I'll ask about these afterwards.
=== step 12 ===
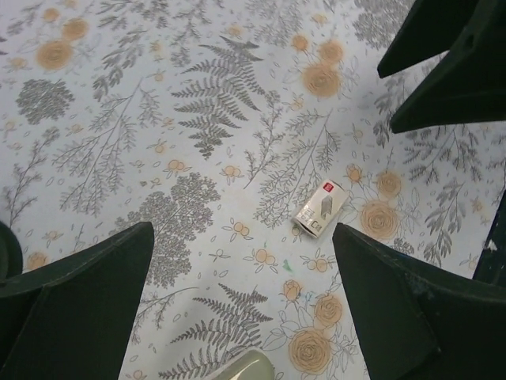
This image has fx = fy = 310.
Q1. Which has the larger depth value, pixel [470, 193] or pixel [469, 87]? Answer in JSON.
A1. {"answer": "pixel [470, 193]"}

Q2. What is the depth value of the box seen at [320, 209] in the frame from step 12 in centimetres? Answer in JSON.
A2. {"answer_cm": 30.2}

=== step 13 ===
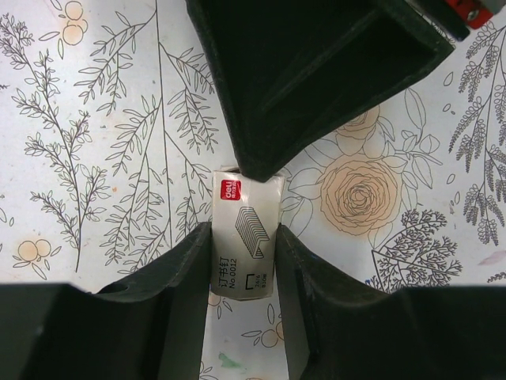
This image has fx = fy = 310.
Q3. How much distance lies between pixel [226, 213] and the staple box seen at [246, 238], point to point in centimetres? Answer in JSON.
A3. {"answer_cm": 1.3}

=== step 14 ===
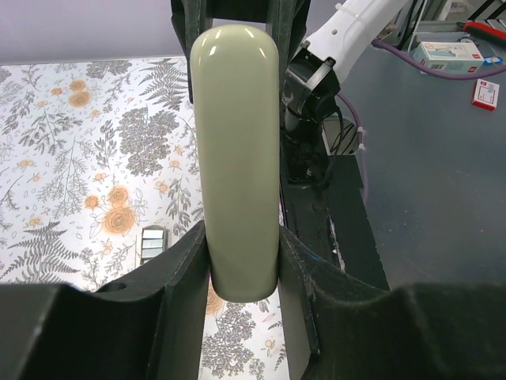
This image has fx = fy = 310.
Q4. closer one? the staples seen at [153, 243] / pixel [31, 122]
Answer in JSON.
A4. {"answer": "staples seen at [153, 243]"}

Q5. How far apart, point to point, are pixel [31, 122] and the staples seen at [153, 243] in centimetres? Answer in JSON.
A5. {"answer_cm": 34.5}

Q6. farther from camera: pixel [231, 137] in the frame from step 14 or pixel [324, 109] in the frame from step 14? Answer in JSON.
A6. {"answer": "pixel [324, 109] in the frame from step 14"}

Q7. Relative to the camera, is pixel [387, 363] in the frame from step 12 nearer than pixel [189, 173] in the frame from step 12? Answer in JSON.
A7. {"answer": true}

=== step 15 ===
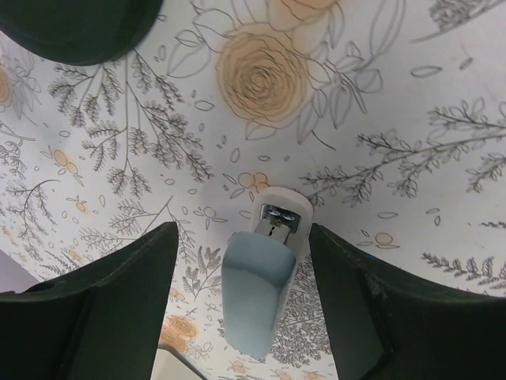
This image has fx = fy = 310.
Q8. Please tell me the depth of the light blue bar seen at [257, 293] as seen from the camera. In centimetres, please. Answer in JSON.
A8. {"answer_cm": 13.7}

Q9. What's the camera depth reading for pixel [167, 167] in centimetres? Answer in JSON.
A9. {"answer_cm": 17.4}

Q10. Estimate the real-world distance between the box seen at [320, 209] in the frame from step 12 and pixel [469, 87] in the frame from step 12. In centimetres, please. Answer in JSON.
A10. {"answer_cm": 15.2}

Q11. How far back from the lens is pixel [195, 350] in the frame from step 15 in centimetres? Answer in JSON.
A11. {"answer_cm": 30.3}

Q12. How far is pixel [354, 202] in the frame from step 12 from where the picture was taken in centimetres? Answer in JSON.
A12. {"answer_cm": 32.5}

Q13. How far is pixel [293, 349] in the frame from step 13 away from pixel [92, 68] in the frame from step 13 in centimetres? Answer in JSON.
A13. {"answer_cm": 14.3}

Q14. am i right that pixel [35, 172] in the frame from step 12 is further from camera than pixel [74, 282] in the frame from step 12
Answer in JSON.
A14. {"answer": true}

